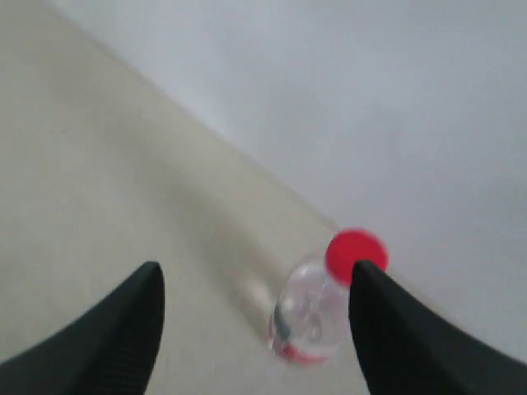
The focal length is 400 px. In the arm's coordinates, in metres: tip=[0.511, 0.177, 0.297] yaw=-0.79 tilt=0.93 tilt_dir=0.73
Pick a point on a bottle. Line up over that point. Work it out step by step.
Bottle: at (308, 322)
Where the gripper would land: (229, 393)
Offset right in the picture ≈ 0.049 m
Offset up in the picture ≈ 0.032 m
Picture right, in the arm's axes = (cos(yaw), sin(yaw)) = (cos(-0.79), sin(-0.79)) = (0.704, -0.710)
Picture up, in the arm's axes = (-sin(yaw), cos(yaw)) = (0.710, 0.704)
Move = offset right * picture right + offset up * picture up = 0.049 * (0.704, -0.710) + 0.032 * (0.710, 0.704) = (0.057, -0.012) m
Goal = tip + move = (0.511, 0.177) + (0.057, -0.012) = (0.568, 0.165) m
Length of the move = sqrt(0.057^2 + (-0.012)^2) = 0.058 m
Lined up to begin with (within 0.02 m)? 0.058 >= 0.02, so no
